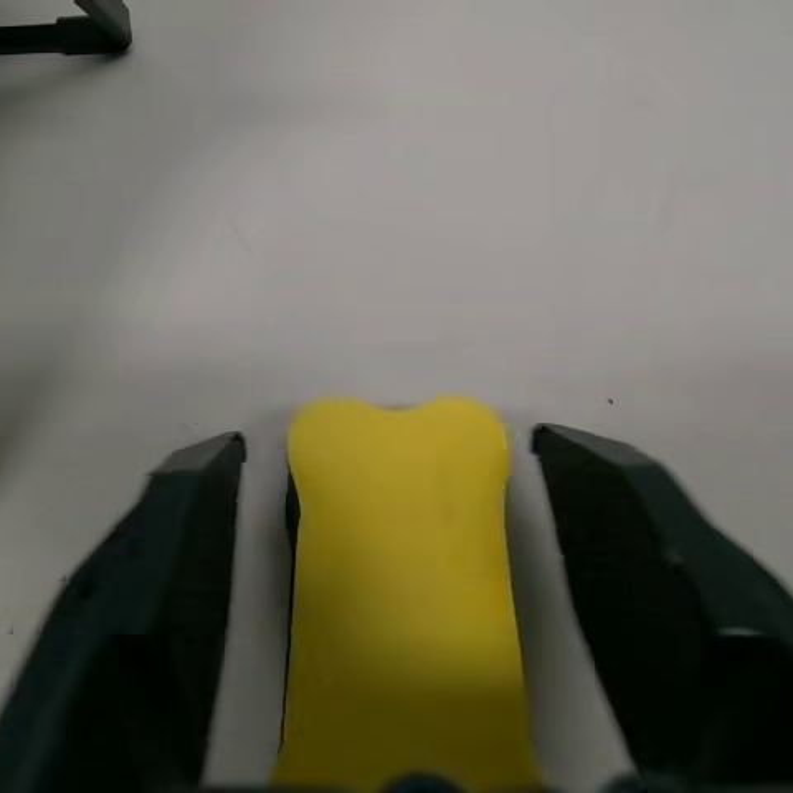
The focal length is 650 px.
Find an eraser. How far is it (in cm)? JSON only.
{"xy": [400, 580], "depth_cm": 8.7}
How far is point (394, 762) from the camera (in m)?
0.077
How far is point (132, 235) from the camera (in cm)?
13.4
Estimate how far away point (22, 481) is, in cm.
10.9
